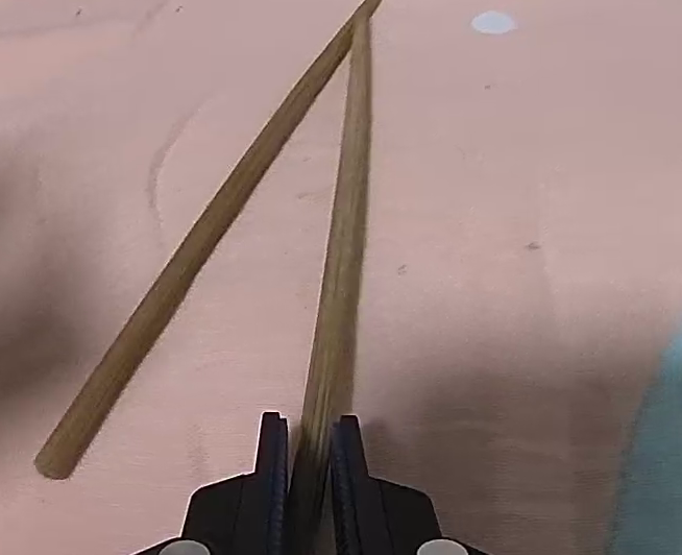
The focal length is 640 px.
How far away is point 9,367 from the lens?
0.154 meters

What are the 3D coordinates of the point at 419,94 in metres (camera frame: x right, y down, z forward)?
(0.028, -0.063, 0.216)

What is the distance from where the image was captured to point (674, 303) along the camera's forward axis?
0.493ft

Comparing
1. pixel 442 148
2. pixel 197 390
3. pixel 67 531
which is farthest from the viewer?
pixel 442 148

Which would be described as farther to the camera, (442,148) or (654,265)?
(442,148)

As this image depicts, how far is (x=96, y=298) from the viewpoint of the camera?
167mm

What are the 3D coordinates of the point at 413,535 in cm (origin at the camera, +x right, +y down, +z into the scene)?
(1.1, 3.7, 8.6)

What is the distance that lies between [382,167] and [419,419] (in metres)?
0.085

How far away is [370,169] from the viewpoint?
0.192 meters

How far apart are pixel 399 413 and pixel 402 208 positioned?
0.211 ft

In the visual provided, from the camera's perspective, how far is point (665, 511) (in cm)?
11.6

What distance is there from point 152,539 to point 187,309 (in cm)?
6.2

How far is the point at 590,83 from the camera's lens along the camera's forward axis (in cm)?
21.5

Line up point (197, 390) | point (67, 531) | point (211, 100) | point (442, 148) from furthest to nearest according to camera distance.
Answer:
point (211, 100)
point (442, 148)
point (197, 390)
point (67, 531)

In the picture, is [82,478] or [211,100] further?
[211,100]

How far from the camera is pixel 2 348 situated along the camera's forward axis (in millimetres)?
158

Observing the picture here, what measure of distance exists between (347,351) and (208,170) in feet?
0.270

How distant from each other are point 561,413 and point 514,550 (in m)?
0.033

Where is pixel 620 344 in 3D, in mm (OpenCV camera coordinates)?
(68, 16, 144)

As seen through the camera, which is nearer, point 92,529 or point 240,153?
point 92,529

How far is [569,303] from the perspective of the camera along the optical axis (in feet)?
0.504

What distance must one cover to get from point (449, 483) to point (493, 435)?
0.015 metres

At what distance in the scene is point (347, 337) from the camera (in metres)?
0.153
